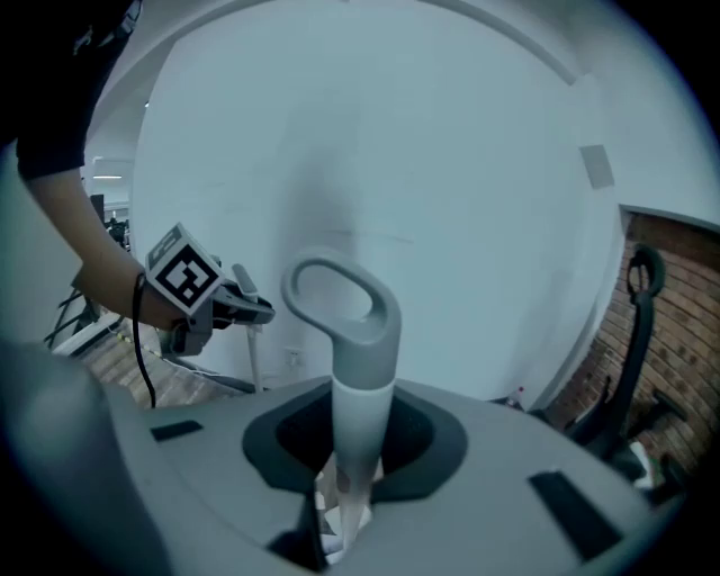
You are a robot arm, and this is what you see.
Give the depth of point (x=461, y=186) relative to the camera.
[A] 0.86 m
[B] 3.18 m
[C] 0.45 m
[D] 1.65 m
C

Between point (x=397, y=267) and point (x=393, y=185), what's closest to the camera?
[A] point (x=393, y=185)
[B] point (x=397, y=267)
A

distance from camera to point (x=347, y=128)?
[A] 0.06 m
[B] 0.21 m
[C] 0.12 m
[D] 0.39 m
D

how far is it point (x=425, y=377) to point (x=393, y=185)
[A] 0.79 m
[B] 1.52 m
A

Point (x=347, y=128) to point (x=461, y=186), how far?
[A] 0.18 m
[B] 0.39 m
B

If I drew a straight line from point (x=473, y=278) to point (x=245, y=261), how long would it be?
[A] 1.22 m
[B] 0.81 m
B

